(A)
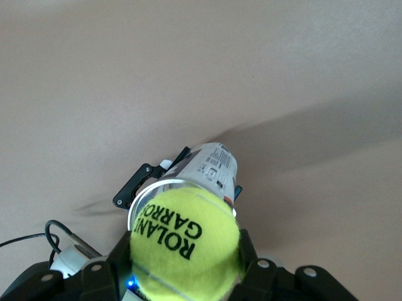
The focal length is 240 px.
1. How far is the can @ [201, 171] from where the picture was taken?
0.218 m
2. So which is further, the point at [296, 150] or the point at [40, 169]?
the point at [40, 169]
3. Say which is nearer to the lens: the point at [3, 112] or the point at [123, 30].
the point at [123, 30]
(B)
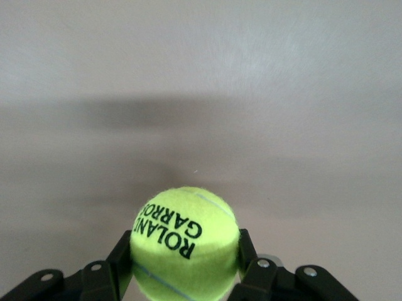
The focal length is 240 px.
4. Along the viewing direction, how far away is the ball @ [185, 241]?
0.120 m
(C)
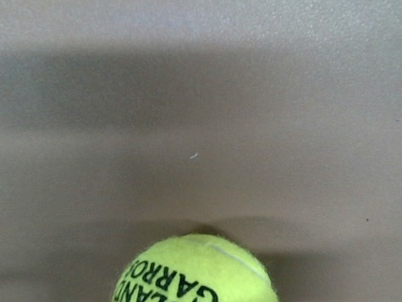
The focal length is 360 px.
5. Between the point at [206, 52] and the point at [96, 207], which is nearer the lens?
the point at [206, 52]
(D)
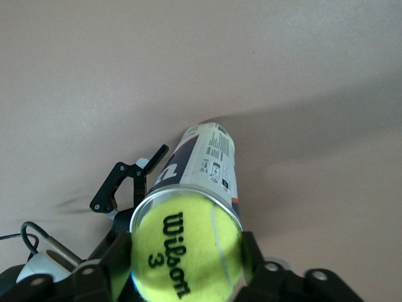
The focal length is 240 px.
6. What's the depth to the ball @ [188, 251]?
0.127 m
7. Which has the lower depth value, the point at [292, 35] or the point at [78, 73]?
the point at [292, 35]
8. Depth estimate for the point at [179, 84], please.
0.341 m
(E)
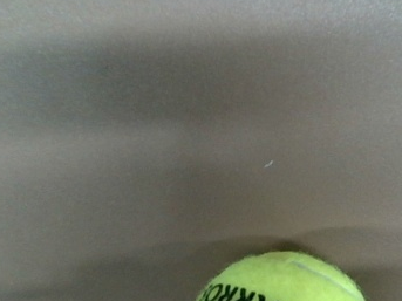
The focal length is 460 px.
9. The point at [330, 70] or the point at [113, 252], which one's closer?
the point at [330, 70]
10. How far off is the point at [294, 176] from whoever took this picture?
0.167 m
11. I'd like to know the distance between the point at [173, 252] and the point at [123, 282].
0.027 m
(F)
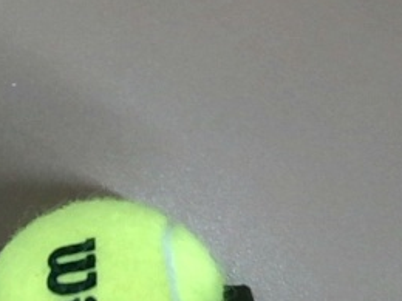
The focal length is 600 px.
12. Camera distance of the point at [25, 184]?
0.178 m
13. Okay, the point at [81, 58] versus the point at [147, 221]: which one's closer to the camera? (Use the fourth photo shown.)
the point at [147, 221]
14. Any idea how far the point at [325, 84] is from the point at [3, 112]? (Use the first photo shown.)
0.552 m
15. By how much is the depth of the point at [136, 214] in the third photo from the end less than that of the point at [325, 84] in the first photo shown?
0.158 m
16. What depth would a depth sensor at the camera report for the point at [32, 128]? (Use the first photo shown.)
0.444 m
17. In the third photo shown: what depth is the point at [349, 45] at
0.139 m
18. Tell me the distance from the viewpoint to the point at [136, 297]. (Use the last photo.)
0.136 m
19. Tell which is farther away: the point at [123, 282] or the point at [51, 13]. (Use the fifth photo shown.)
the point at [123, 282]
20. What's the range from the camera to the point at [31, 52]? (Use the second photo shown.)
0.223 m
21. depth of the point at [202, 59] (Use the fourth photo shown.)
0.325 m
